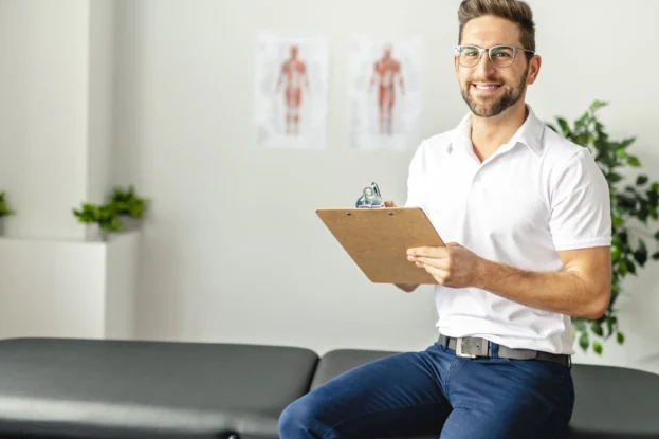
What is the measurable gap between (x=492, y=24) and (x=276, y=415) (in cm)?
96

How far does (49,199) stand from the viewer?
3.28 m

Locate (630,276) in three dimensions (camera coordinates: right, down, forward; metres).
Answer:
(1.17, 0.22, 3.40)

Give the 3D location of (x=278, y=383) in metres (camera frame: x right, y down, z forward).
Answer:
(-0.12, 0.39, 2.08)

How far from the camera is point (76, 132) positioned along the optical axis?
3264mm

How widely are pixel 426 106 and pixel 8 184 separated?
5.33 ft

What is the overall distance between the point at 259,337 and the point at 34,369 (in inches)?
58.7

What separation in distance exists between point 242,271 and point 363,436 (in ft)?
5.92

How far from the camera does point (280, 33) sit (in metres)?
3.44

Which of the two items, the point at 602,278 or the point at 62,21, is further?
the point at 62,21

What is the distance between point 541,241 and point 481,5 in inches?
20.4

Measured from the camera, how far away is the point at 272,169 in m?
3.50

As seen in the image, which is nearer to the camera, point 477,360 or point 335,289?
point 477,360

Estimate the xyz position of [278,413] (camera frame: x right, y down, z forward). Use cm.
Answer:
(-11, 42, 191)

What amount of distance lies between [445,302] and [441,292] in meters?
0.03

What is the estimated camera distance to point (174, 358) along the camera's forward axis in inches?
88.9

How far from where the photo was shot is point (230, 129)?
349 cm

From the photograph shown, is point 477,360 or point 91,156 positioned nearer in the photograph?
point 477,360

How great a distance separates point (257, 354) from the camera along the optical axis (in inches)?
90.4

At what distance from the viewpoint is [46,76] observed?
10.7 feet

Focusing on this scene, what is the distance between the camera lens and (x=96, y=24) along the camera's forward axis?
3.30m
